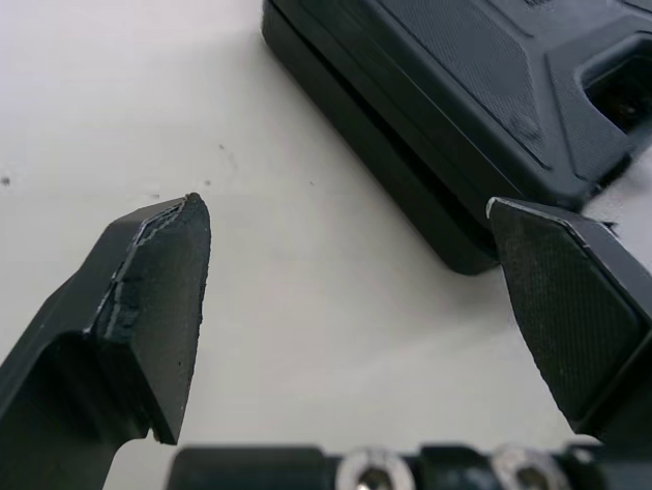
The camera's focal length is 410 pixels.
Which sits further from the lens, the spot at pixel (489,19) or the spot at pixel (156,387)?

The spot at pixel (489,19).

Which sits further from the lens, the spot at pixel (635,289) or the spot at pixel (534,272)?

The spot at pixel (534,272).

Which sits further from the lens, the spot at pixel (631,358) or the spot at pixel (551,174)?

The spot at pixel (551,174).

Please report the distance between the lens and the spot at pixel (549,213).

7.6cm.

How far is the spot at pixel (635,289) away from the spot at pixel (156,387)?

7.2cm.

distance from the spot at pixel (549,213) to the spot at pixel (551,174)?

5.9cm.

